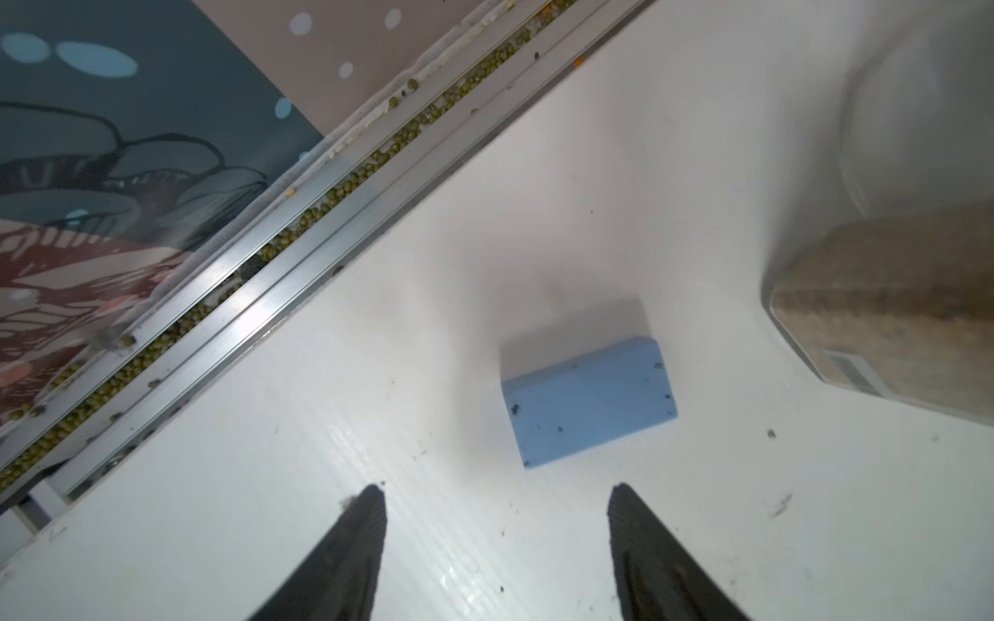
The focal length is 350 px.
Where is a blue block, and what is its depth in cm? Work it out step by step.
Position in the image: (602, 395)
Edges: (512, 426), (667, 374)
Size in pixels = sqrt((667 - 512)^2 + (426 - 374)^2) = 163 px
Real size: about 6.0 cm
Distance from the camera = focal length * real size / size in pixels = 350 * 6.0 / 163 = 12.9 cm
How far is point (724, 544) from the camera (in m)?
0.146
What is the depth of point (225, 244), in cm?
18.3
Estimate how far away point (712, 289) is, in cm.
14.2
